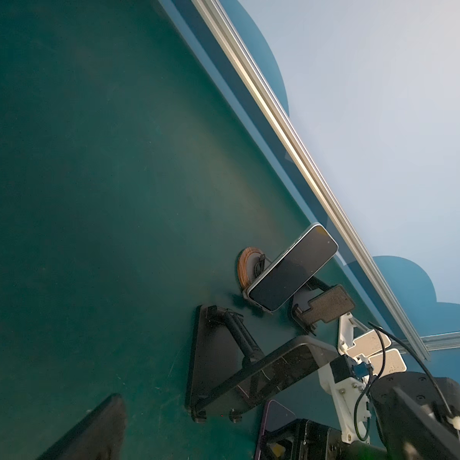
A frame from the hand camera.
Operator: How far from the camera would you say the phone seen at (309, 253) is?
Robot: Close to 37.0 centimetres.
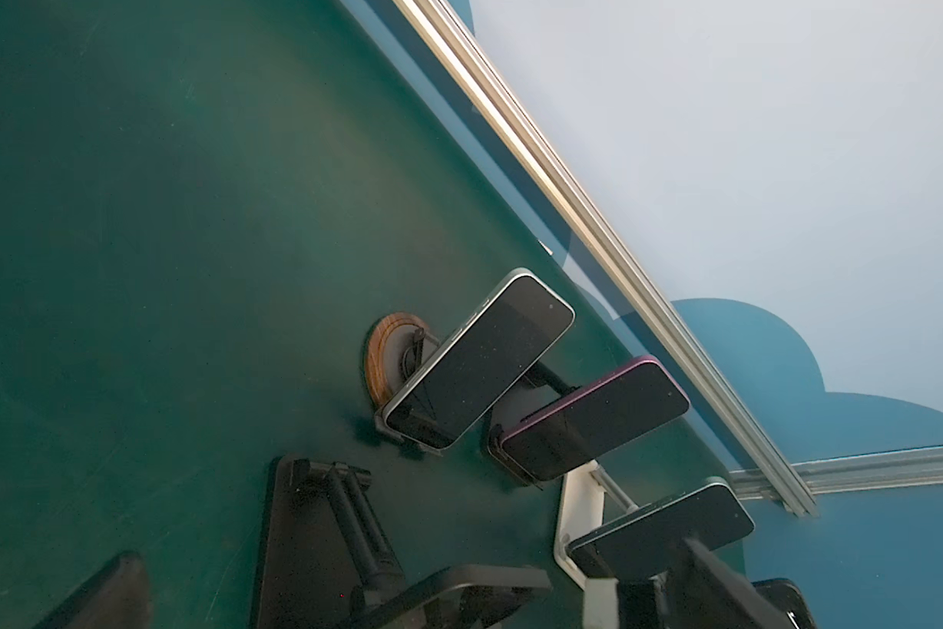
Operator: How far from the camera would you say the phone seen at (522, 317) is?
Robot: Close to 34.6 centimetres.
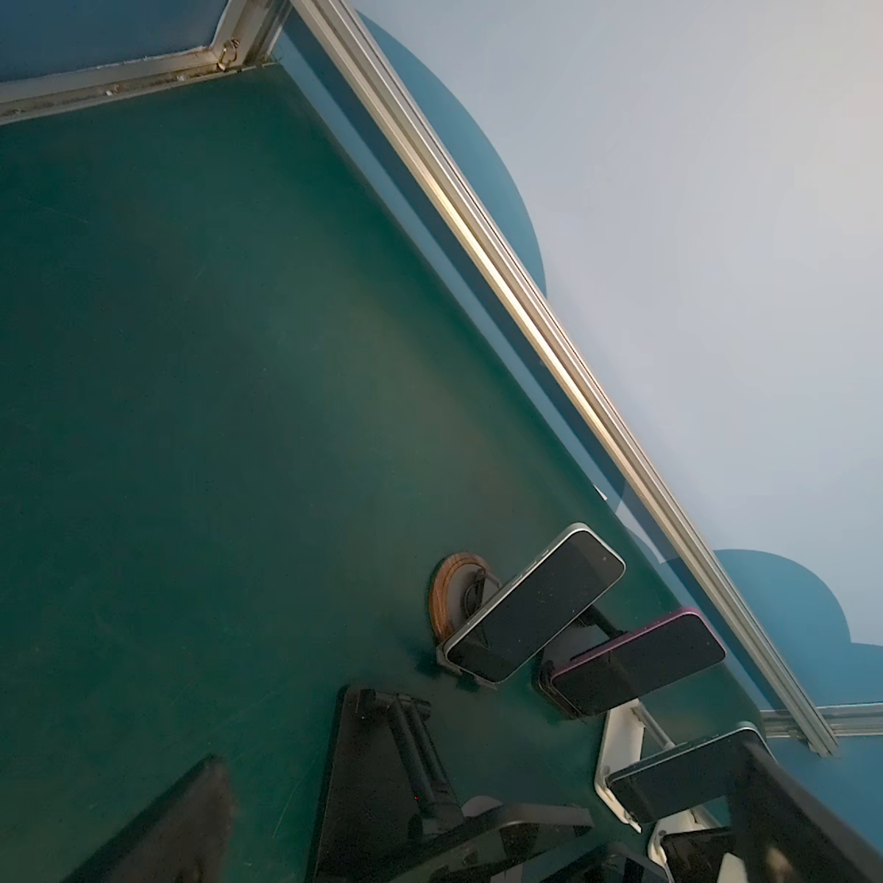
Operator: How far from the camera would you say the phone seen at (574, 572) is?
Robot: Close to 35.9 centimetres.
